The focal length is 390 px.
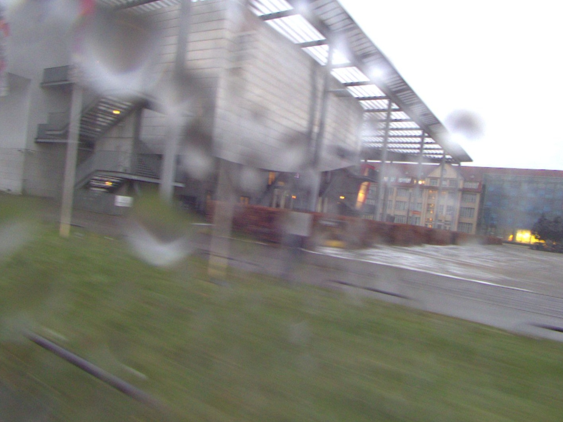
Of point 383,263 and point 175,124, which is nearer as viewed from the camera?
point 383,263

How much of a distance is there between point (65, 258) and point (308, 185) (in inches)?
182

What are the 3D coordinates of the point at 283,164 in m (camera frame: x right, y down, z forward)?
(0.23, -3.56, 31.51)

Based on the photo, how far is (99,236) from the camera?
37.6ft

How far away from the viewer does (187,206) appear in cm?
2467

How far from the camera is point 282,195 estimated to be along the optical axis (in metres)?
41.3

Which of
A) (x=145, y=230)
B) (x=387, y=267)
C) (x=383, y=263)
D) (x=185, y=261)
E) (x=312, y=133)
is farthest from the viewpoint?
(x=145, y=230)

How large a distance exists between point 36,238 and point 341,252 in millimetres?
7545

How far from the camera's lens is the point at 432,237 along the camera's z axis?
29.8m

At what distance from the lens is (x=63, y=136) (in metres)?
25.7

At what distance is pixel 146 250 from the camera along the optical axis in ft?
31.7

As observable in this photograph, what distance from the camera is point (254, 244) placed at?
14.5m

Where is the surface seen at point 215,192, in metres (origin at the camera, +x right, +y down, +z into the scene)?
(-7.64, -2.06, 46.62)

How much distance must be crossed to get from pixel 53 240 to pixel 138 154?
48.1 feet

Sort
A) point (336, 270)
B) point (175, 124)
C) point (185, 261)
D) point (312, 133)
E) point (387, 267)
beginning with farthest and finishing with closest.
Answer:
point (175, 124) → point (387, 267) → point (336, 270) → point (185, 261) → point (312, 133)

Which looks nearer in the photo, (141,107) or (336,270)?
(336,270)

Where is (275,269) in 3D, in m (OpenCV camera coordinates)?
(-0.14, 1.36, 9.39)

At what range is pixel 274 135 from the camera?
30.3m

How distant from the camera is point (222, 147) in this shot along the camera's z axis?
2586cm

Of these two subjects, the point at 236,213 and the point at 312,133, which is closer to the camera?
the point at 312,133

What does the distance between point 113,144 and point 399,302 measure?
21858 mm

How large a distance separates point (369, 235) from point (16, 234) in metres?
13.8

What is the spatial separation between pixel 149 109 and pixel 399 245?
16.5 metres
